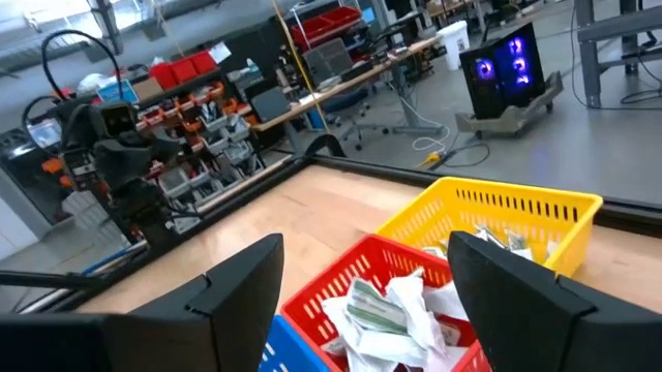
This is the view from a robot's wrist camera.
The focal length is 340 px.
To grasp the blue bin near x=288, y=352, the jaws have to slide left.
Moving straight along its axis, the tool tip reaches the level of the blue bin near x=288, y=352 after 11 centimetres.
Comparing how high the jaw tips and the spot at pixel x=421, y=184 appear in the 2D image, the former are lower.
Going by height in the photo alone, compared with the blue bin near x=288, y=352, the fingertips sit higher.
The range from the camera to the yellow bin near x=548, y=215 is 28 centimetres.
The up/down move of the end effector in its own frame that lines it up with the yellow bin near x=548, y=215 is 6 centimetres down.
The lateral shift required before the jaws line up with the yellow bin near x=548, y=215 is 17 centimetres to the right.
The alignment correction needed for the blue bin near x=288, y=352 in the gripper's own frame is 5 centimetres to the left and 16 centimetres down.
